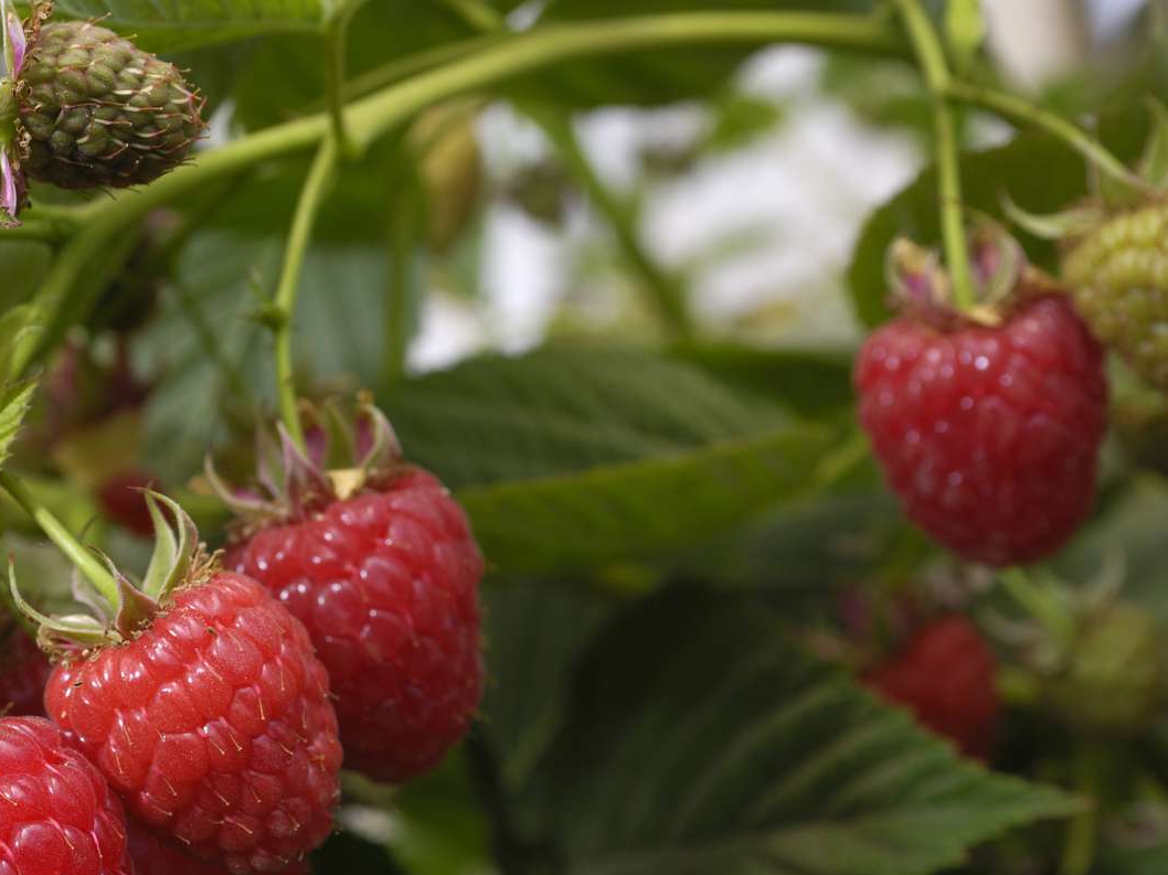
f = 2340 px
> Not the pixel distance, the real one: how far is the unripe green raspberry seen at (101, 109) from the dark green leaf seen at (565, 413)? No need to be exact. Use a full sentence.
Measured in 3D, the distance from the unripe green raspberry seen at (101, 109) to the dark green leaf seen at (565, 413) is 104 millimeters.
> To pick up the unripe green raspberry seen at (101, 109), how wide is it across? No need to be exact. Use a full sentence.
The span of the unripe green raspberry seen at (101, 109) from edge to edge is 11 millimeters.
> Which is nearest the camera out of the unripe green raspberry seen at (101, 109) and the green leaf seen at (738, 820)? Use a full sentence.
Between the unripe green raspberry seen at (101, 109) and the green leaf seen at (738, 820), the one closer to the camera is the unripe green raspberry.
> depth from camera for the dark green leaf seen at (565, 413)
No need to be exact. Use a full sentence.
The distance from the camera to the dark green leaf seen at (565, 413) is 258 millimeters.
